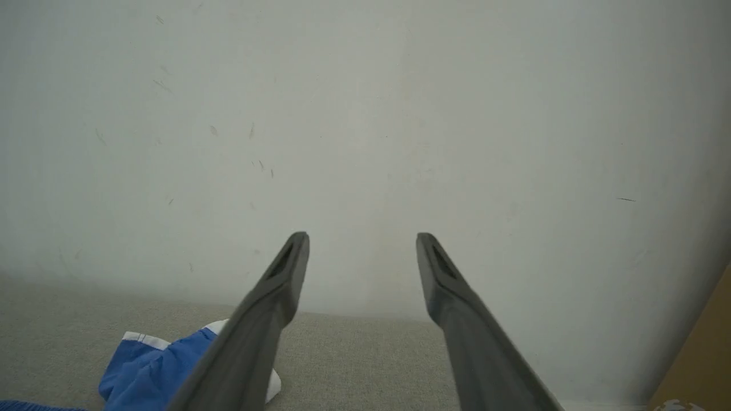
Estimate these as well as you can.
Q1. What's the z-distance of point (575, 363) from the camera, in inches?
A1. Somewhere near 23.5 inches.

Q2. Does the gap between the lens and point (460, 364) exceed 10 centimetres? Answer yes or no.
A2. No

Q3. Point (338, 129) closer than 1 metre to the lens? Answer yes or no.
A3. Yes

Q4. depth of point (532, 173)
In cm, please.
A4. Its depth is about 48.1 centimetres.

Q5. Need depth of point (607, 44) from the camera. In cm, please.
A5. Depth: 42.4 centimetres.

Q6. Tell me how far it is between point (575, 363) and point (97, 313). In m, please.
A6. It comes to 0.871 metres.

